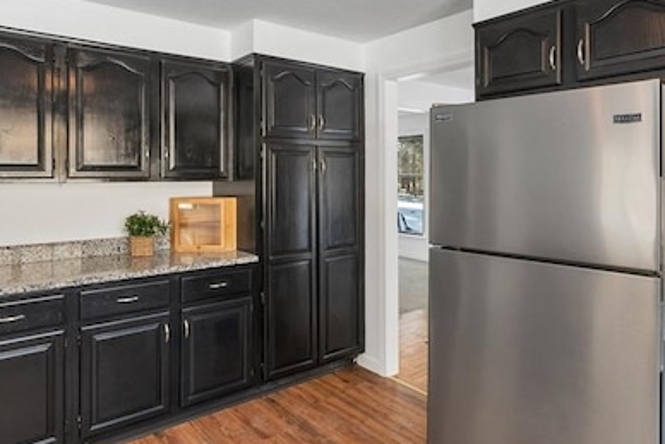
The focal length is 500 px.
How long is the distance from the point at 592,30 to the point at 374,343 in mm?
2621

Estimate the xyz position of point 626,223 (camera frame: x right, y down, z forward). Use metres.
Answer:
(0.91, 0.00, 1.57)

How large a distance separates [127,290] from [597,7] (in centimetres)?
265

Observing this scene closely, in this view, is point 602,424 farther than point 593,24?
No

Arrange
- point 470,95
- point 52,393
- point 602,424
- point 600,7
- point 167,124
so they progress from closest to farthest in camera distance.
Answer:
point 602,424, point 600,7, point 52,393, point 167,124, point 470,95

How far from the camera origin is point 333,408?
10.8 ft

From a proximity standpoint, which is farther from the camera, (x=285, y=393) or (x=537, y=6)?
(x=285, y=393)

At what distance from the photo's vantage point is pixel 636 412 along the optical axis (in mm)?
1593

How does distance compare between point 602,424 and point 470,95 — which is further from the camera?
point 470,95

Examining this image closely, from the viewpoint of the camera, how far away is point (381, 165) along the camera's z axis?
371 centimetres

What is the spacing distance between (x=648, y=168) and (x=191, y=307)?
2424 mm

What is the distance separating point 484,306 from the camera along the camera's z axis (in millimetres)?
1934

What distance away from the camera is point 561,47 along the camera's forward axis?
213 centimetres

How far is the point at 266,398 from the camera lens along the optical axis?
3412mm

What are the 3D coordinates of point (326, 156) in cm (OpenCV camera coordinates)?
(-4, -48, 357)

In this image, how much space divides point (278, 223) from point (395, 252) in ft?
3.21

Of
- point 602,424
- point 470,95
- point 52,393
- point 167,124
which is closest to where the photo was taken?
point 602,424

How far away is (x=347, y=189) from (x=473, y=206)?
1825 millimetres

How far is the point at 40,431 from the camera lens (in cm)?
255

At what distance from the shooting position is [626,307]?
1586 millimetres

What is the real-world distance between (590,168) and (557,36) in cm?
83

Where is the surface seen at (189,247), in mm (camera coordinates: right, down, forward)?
(-974, 159, 3447)

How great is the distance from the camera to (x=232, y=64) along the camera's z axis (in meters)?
3.37
